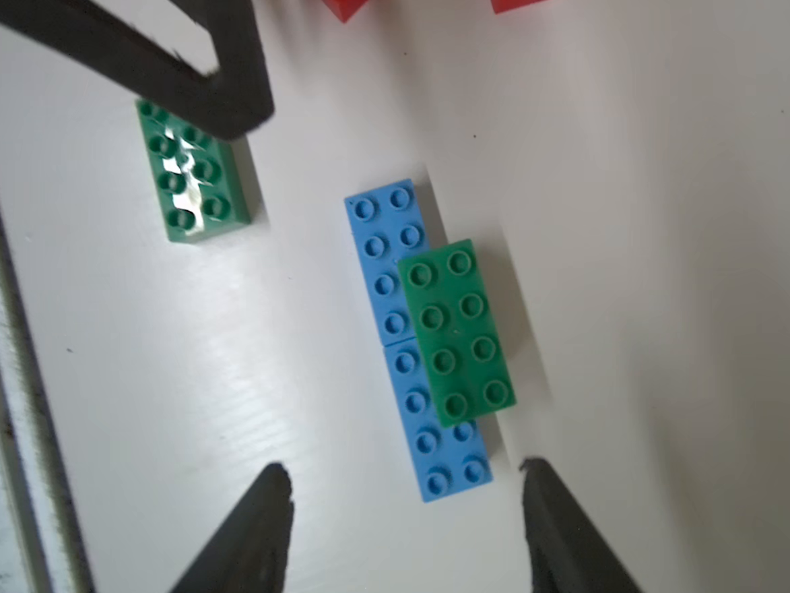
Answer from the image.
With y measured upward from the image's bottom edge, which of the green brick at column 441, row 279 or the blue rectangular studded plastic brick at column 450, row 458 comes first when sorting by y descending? The green brick
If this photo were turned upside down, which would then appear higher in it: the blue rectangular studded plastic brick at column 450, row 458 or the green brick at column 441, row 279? The blue rectangular studded plastic brick
